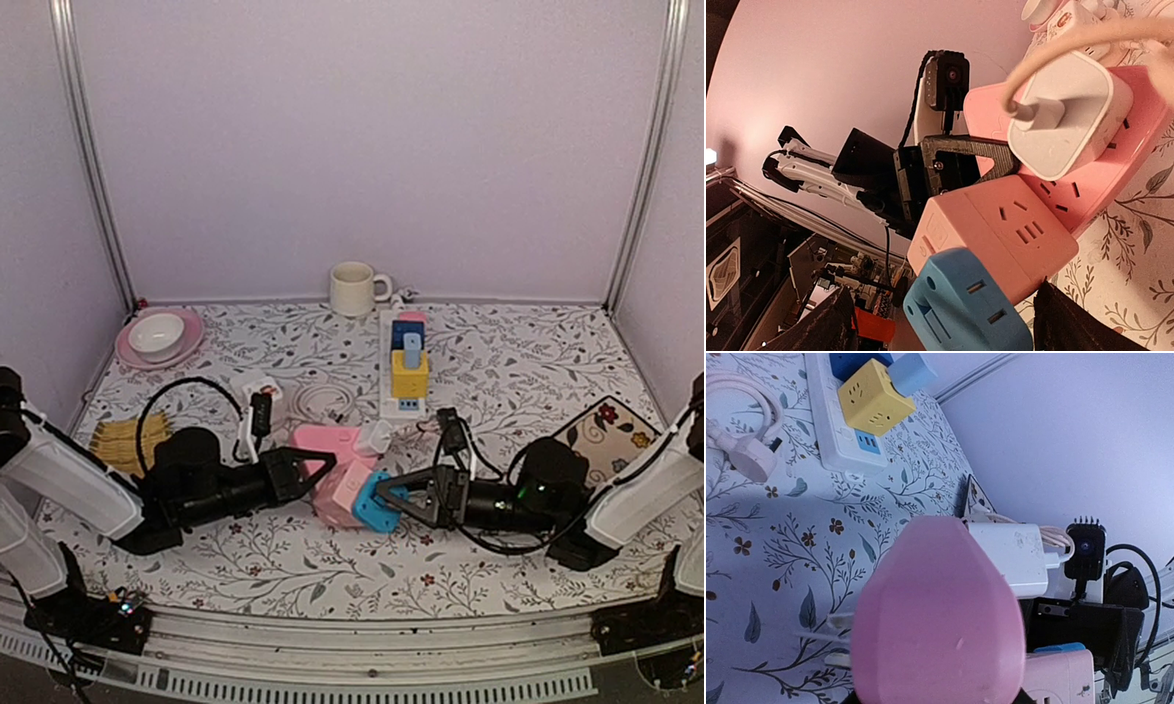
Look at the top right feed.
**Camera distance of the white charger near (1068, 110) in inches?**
2.6 inches

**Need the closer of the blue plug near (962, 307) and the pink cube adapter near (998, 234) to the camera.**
the blue plug

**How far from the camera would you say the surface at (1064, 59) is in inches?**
2.4 inches

